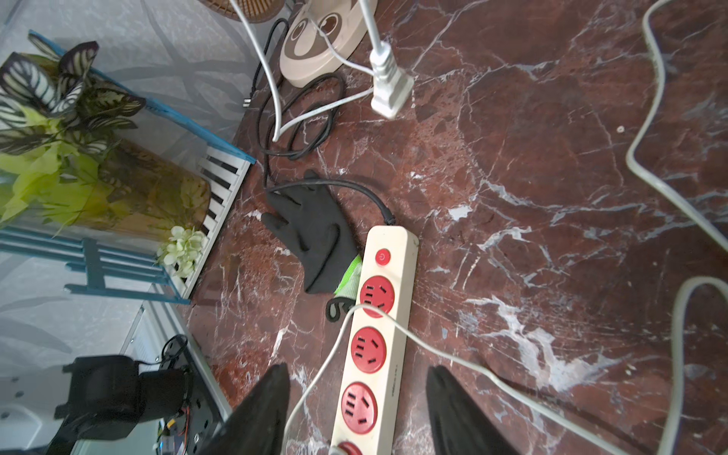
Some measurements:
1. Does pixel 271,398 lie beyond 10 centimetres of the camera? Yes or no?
no
